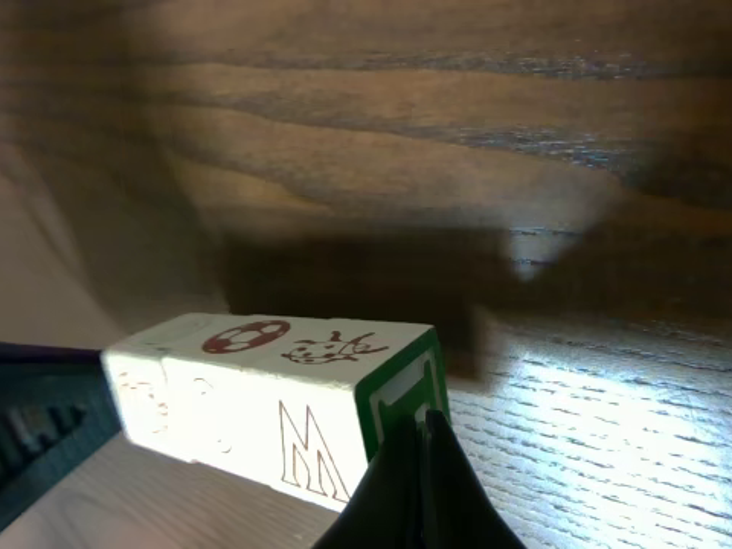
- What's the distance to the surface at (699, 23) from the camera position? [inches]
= 2.9
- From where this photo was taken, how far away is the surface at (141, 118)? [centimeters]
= 17.2
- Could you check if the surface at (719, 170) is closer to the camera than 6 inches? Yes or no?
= yes
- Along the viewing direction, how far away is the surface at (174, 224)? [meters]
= 0.177
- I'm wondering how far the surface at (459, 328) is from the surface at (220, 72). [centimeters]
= 9.8
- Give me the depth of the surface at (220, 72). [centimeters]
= 14.3
